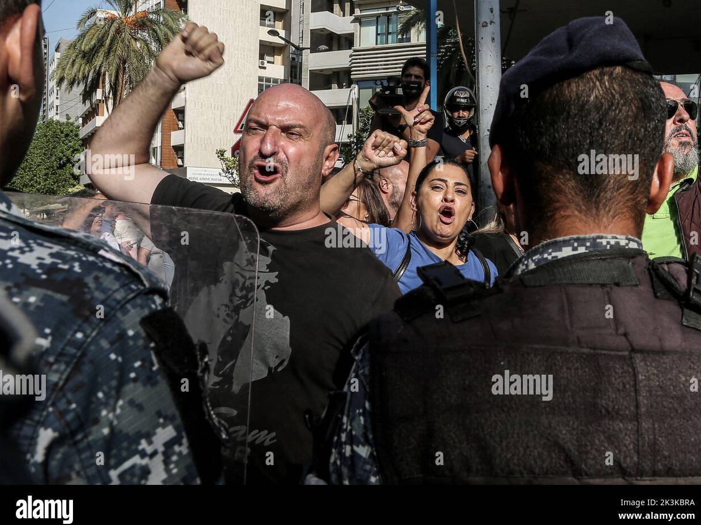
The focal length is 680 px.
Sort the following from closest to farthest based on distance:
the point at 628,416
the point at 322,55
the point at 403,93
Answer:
the point at 628,416
the point at 403,93
the point at 322,55

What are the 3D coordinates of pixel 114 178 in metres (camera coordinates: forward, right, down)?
(3.08, -1.07, -0.38)

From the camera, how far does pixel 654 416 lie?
1.39 m

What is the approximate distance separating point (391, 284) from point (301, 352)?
0.51m

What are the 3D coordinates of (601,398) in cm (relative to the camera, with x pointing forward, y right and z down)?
(140, 52, 28)

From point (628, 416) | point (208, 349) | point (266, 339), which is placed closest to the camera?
point (628, 416)

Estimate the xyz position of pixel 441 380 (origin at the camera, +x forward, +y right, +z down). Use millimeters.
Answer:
(1468, 197, 256)

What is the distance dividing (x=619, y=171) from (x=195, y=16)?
54.5 m

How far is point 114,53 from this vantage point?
109 ft

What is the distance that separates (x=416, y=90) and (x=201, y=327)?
488 centimetres

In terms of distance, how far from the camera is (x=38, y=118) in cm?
133

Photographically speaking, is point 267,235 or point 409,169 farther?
point 409,169

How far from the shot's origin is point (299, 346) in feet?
8.60

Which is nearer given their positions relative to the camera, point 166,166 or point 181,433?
point 181,433

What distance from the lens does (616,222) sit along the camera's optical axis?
1.58 metres

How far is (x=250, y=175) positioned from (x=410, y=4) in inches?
346

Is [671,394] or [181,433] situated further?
[671,394]

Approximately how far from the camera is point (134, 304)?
1.10 meters

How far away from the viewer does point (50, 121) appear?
49100 millimetres

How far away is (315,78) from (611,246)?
55.6 metres

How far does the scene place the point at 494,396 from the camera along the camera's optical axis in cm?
144

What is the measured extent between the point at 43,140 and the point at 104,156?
48881 mm

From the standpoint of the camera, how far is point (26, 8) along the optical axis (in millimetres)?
1189
